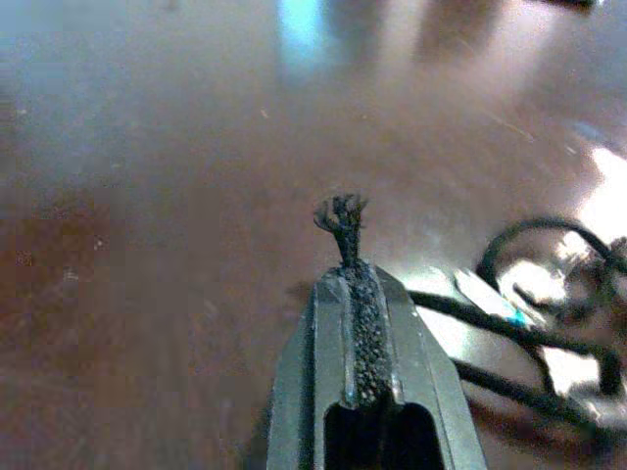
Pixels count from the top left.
How far does the point at (32, 346) lie from the point of view of this shot? Round it.
Answer:
11 centimeters
Can you tell how far the point at (124, 191) is from the camera? Round it.
Answer:
16 centimeters
Next: the point at (186, 164) or the point at (470, 265), which is closer to the camera?
Answer:
the point at (470, 265)
Compare the point at (443, 245) with the point at (112, 440): which one is closer to the camera?
Answer:
the point at (112, 440)
Need depth of the point at (425, 407) from the camera. Round it.
Answer:
6 centimeters
Distance from the point at (32, 346) to the point at (112, 440)? Round it.
Answer:
4 centimeters
dist the point at (124, 191) to the point at (425, 407)? Round it.
Answer:
14 centimeters
